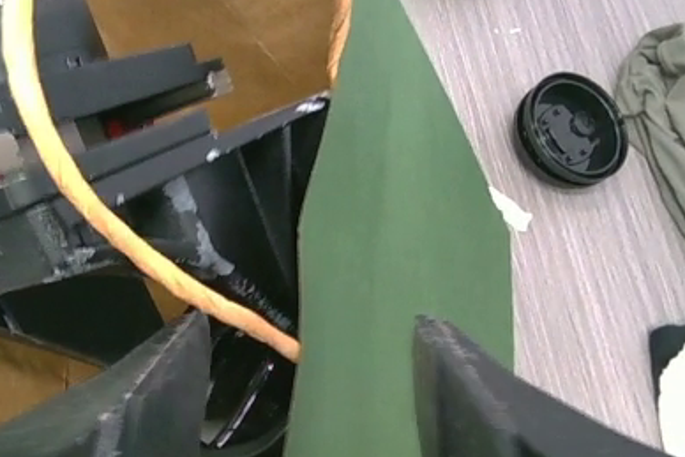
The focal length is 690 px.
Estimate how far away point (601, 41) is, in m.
0.609
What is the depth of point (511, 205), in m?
0.521
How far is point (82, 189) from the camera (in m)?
0.114
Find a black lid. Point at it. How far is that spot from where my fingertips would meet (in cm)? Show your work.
Where the fingertips would meet: pixel (312, 335), depth: about 14.9 cm
Black lid: pixel (572, 136), depth: about 54.3 cm
Ahead = object depth - fingertip depth = 54.3 - 14.9 = 39.4 cm
Right of the fingertips: about 19.7 cm
Down from the fingertips: about -10.8 cm
Total distance = sqrt(ahead^2 + right^2 + down^2) = sqrt(39.4^2 + 19.7^2 + (-10.8)^2) = 45.4 cm
